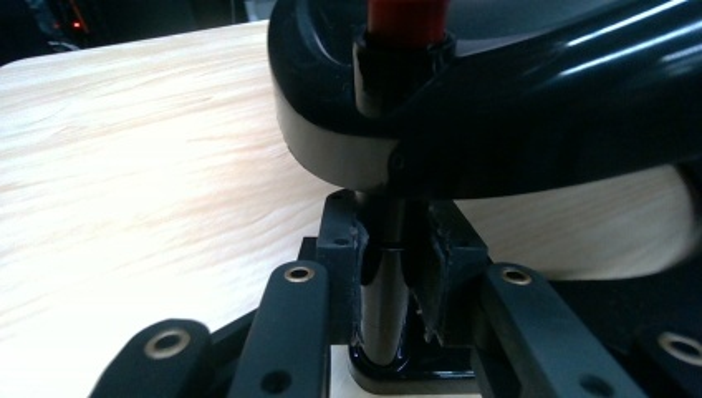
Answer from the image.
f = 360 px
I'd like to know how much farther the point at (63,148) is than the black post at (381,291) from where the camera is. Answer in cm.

15.4

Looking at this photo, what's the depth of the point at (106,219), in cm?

19.5

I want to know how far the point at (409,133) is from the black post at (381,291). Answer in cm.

4.5

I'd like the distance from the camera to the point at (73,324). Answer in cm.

15.3

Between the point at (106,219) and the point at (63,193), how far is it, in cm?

4.3

